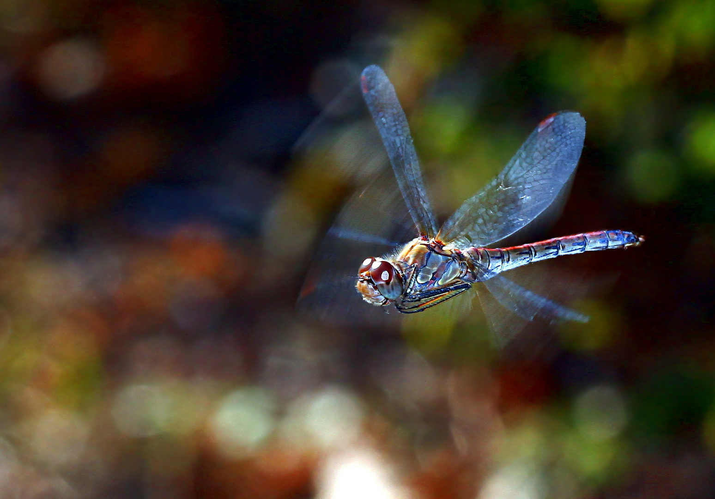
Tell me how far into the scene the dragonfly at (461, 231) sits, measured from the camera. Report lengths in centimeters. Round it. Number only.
11
